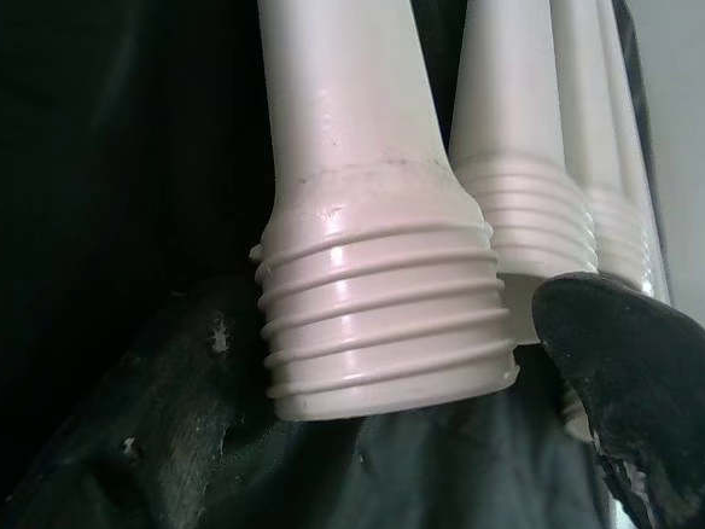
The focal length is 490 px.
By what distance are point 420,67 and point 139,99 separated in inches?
2.28

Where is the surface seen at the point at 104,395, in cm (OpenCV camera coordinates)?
(-3.3, 1.7, 6.5)

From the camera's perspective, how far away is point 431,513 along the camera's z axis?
0.443ft

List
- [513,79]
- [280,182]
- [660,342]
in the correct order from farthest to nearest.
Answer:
[513,79]
[280,182]
[660,342]

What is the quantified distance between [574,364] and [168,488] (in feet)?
0.21

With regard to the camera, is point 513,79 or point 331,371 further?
point 513,79

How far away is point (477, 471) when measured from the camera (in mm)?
146

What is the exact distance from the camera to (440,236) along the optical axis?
0.279 ft

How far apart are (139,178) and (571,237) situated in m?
0.11

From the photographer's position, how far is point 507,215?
0.12 m

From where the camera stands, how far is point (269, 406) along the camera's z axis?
0.316 ft

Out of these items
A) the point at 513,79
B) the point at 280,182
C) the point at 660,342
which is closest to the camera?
the point at 660,342

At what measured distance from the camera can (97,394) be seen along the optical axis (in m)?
0.07

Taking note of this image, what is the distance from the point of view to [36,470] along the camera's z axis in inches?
2.27

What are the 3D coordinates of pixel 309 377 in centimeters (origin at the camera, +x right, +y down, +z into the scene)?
(-0.7, 1.8, 7.8)

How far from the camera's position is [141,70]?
0.301 feet

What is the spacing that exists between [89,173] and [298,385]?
0.05 m

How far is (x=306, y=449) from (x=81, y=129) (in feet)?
0.25

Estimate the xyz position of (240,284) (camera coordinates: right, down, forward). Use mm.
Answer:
(-20, 4, 88)

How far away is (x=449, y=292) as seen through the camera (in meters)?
0.08

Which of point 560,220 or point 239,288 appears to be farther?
point 560,220

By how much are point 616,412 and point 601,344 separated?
10 millimetres

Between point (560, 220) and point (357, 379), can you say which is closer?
point (357, 379)
